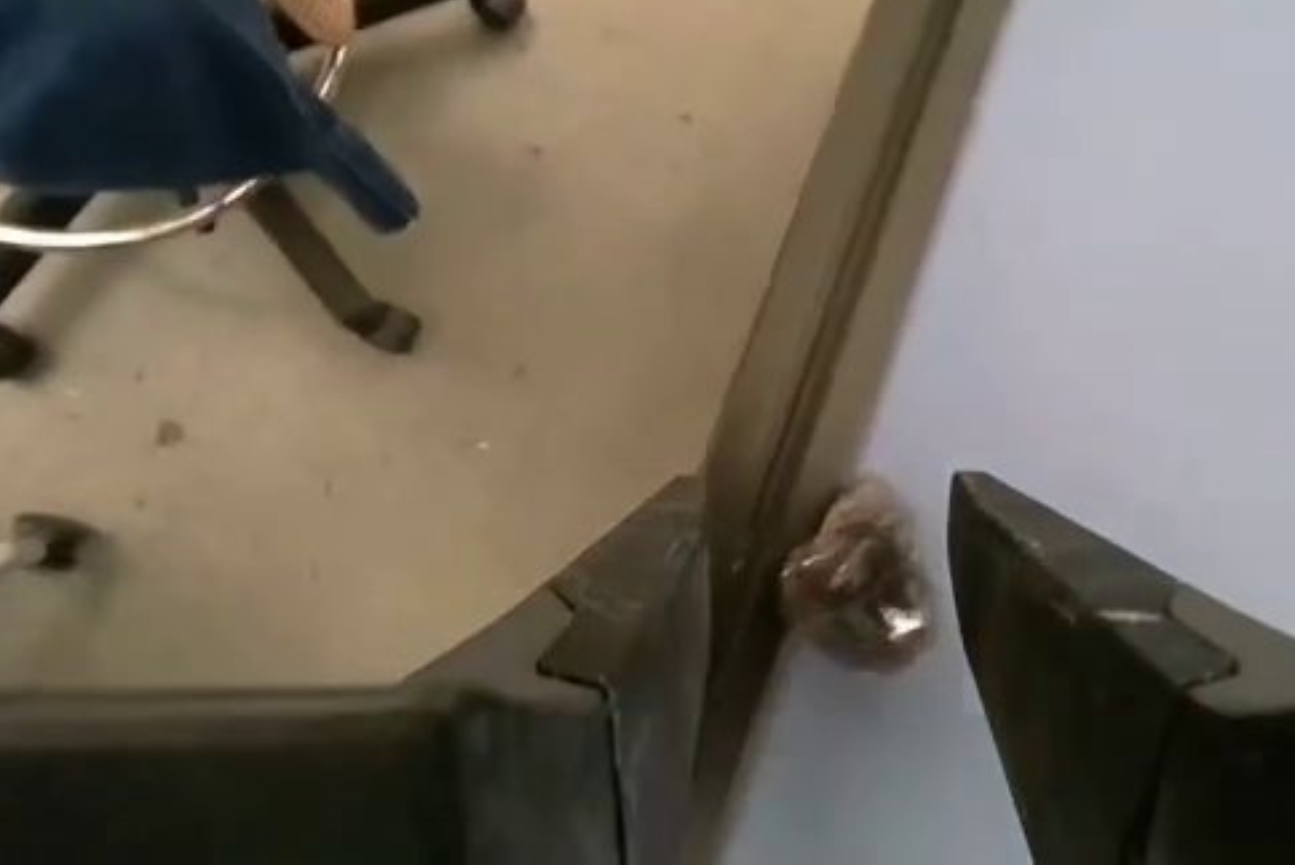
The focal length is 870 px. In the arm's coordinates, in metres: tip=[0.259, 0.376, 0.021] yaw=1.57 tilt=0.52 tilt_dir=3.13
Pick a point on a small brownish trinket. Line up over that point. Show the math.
Small brownish trinket: pixel (860, 582)
Going straight down, the gripper lands at: (811, 529)
Offset right in the picture ≈ 0.006 m
Offset up in the picture ≈ -0.008 m
Picture right, in the arm's axes = (cos(yaw), sin(yaw)) = (cos(1.57), sin(1.57)) = (0.001, 1.000)
Picture up, in the arm's axes = (-sin(yaw), cos(yaw)) = (-1.000, 0.001)
Move = offset right × picture right + offset up × picture up = 0.006 × (0.001, 1.000) + (-0.008) × (-1.000, 0.001) = (0.008, 0.006) m
Target = tip + move = (0.259, 0.376) + (0.008, 0.006) = (0.267, 0.382) m
Length of the move = √(0.008² + 0.006²) = 0.010 m
Already lined up (within 0.02 m)? 0.010 < 0.02, so yes
